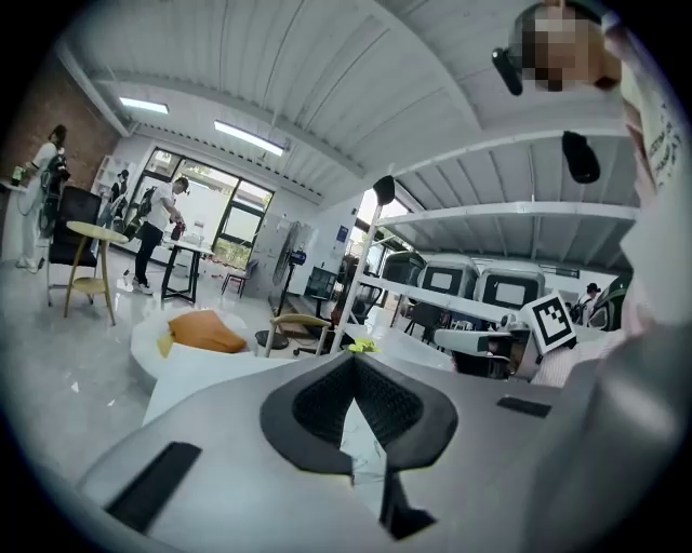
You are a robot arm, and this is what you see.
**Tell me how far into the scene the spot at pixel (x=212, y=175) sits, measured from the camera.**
2.92 m.

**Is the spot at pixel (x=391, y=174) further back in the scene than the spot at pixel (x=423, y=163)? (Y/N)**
Y.

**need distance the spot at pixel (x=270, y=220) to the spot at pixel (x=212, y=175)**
2.10 m.

